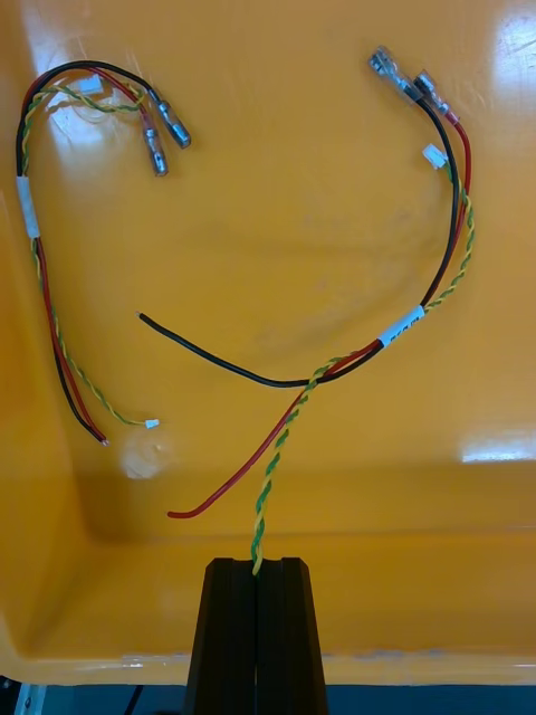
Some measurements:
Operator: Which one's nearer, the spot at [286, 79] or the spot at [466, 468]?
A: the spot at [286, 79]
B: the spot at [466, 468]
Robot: A
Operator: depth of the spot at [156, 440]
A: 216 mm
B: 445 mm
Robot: A
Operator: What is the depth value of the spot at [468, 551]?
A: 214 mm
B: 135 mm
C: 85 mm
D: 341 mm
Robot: A
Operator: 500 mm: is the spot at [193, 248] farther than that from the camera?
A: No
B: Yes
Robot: A
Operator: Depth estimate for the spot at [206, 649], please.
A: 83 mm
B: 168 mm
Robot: A
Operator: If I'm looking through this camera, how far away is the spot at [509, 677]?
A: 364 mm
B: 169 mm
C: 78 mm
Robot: B
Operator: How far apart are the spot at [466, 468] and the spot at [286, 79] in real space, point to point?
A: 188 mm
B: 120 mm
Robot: A
